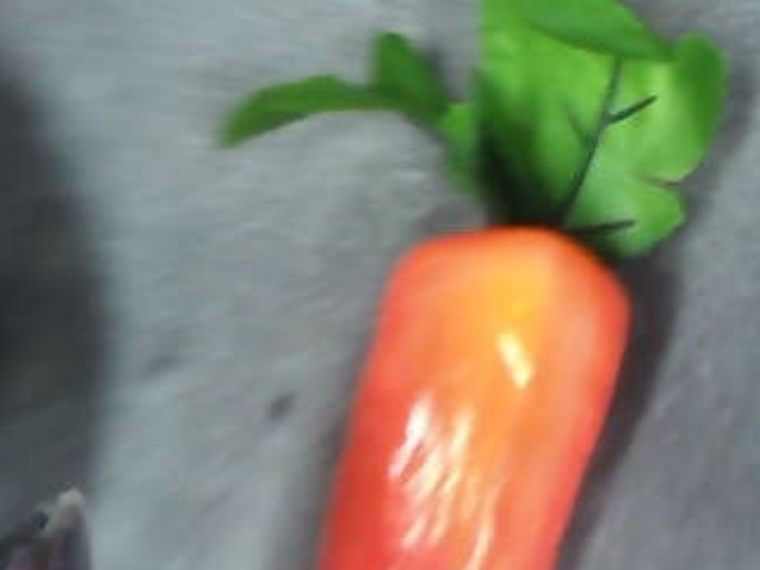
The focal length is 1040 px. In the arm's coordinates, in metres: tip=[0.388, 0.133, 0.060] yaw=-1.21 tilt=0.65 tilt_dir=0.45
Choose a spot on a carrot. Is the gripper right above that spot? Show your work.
Carrot: pixel (450, 448)
Where the gripper would land: (461, 542)
Gap right in the picture ≈ -0.002 m
Gap up in the picture ≈ 0.012 m
Picture right, in the arm's axes = (cos(yaw), sin(yaw)) = (cos(-1.21), sin(-1.21)) = (0.353, -0.936)
Picture up, in the arm's axes = (-sin(yaw), cos(yaw)) = (0.936, 0.353)
Move = gap right · picture right + gap up · picture up = -0.002 · (0.353, -0.936) + 0.012 · (0.936, 0.353) = (0.011, 0.006) m
Goal = tip + move = (0.388, 0.133) + (0.011, 0.006) = (0.399, 0.139) m
Distance to move = √(0.011² + 0.006²) = 0.013 m
Lined up (within 0.02 m)? 0.013 < 0.02, so yes
